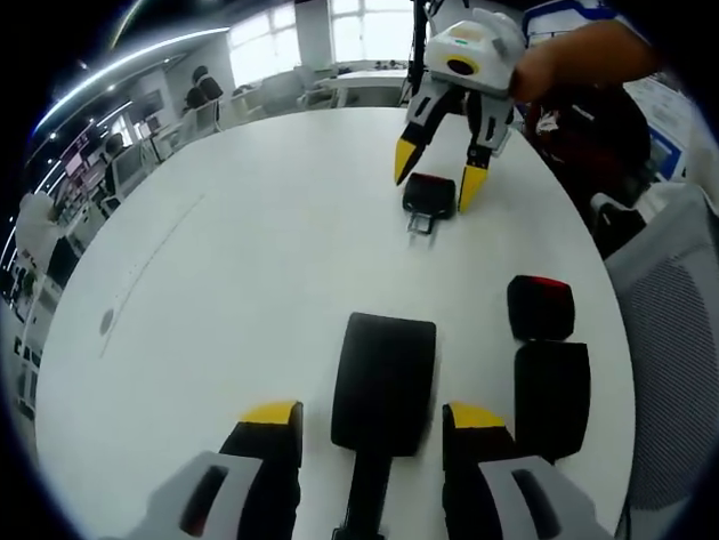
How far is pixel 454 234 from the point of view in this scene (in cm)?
21.2

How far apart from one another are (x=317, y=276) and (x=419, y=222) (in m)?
0.106

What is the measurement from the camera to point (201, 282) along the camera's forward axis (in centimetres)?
20.3

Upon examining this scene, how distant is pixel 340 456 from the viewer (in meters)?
0.111

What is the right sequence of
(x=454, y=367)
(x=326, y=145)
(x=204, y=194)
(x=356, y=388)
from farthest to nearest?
1. (x=326, y=145)
2. (x=204, y=194)
3. (x=454, y=367)
4. (x=356, y=388)

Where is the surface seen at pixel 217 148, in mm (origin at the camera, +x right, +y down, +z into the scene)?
(-352, -305, 470)

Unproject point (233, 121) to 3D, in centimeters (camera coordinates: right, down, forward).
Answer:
(-137.7, -163.6, 201.1)

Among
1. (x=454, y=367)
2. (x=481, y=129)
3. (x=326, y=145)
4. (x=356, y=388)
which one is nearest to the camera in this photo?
(x=356, y=388)

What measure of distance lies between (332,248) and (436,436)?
0.168 m

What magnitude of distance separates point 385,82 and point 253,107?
4.497ft

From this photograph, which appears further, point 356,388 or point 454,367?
point 454,367

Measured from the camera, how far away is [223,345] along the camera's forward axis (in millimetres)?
161

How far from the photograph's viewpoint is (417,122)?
0.686 feet

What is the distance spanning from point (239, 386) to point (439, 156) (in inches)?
14.36

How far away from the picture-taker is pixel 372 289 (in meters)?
0.182

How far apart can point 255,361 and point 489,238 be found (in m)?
0.228

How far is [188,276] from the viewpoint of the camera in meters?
0.210

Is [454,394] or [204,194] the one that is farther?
[204,194]

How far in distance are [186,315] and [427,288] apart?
21.5cm

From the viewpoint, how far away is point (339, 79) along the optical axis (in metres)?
1.460

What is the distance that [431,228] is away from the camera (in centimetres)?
21.6

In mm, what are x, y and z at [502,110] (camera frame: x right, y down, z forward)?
(132, -155, 162)

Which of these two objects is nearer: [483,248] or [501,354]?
[501,354]
